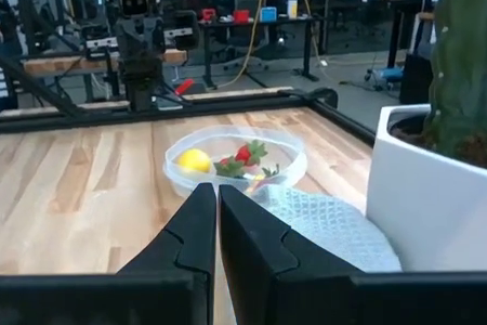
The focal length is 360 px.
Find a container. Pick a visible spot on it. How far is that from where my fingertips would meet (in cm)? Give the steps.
Where the fingertips would meet: pixel (226, 199), depth ≈ 10.9 cm
Container: pixel (218, 140), depth ≈ 53.2 cm
Forward = object depth - fingertip depth = 53.2 - 10.9 = 42.3 cm
Right of the fingertips ≈ 2.8 cm
Down from the fingertips ≈ -1.6 cm
Total distance = √(forward² + right² + down²) = √(42.3² + 2.8² + (-1.6)²) = 42.4 cm
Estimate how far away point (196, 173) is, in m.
0.416
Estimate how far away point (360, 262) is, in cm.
24.5
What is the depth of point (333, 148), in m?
0.568
